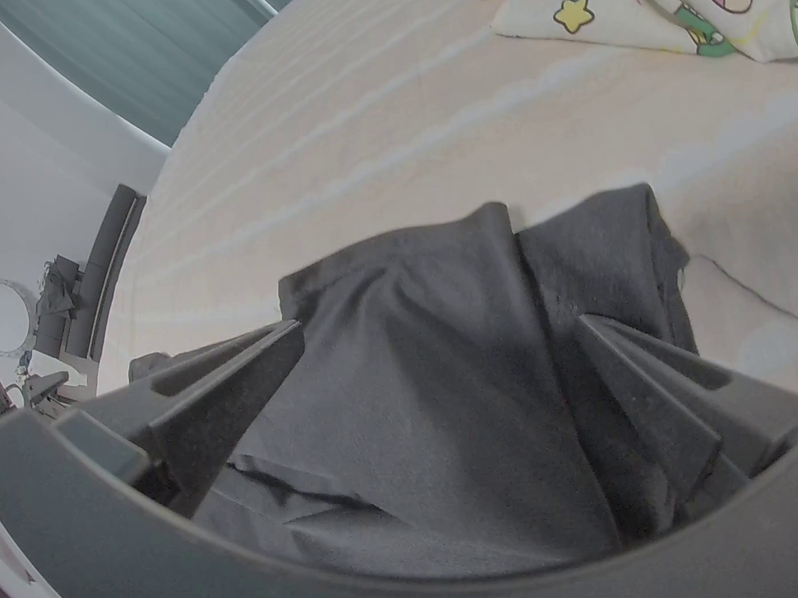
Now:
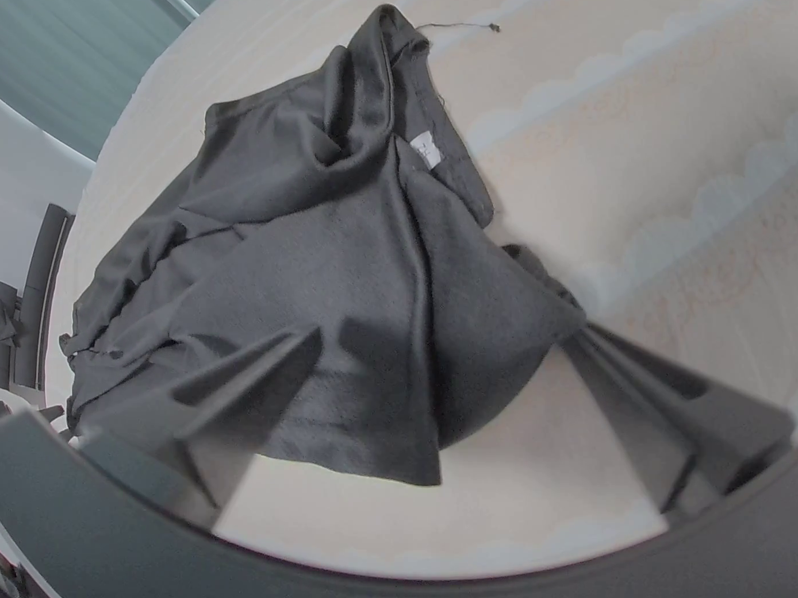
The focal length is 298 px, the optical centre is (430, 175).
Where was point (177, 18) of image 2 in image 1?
[253, 13]
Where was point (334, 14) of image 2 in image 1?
[508, 127]
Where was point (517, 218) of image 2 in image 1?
out of view
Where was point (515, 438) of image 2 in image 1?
out of view
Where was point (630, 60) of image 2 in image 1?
out of view
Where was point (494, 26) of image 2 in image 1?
out of view
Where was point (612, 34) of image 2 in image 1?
out of view
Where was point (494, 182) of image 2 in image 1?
out of view
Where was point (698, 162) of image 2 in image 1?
out of view
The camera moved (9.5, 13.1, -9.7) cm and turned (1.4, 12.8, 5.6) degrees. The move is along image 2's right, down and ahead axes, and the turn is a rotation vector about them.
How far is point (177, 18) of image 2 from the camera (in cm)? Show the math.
In image 1: (253, 13)
Lens distortion: too large to triangulate
Estimated depth ≈ 115.4 cm
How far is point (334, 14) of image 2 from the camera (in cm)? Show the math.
In image 1: (508, 127)
Lens distortion: too large to triangulate
Estimated depth ≈ 25.6 cm
